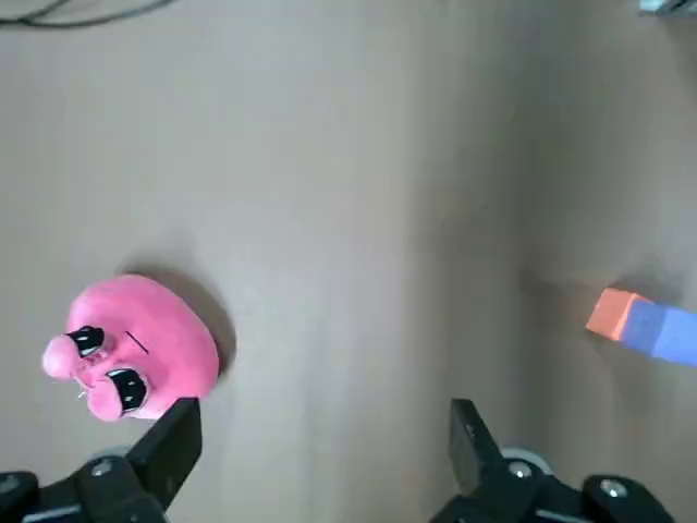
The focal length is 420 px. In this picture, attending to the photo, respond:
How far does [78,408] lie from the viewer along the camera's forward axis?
0.610m

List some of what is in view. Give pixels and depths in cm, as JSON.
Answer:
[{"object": "rounded pink plush toy", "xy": [135, 360], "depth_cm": 45.9}]

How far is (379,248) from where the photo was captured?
1.931 ft

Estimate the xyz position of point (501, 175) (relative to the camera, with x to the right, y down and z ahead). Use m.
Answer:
(0.208, -0.126, 0.579)

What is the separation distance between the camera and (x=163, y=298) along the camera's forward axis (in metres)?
0.532

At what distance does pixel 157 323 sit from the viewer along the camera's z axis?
495 mm

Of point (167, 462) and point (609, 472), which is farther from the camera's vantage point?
point (609, 472)

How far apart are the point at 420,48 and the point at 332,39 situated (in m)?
0.120

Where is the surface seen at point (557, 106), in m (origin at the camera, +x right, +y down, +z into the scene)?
(0.281, -0.220, 0.571)

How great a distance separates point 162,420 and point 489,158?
55.2 centimetres

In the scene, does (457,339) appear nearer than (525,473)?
No

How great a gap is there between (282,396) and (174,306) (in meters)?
0.197

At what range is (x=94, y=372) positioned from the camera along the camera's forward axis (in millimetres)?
433

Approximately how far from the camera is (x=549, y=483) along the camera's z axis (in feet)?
0.307

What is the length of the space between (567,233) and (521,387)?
22.7 centimetres

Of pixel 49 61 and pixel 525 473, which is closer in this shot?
pixel 525 473

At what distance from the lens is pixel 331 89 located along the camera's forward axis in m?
0.573

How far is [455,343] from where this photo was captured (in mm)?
598
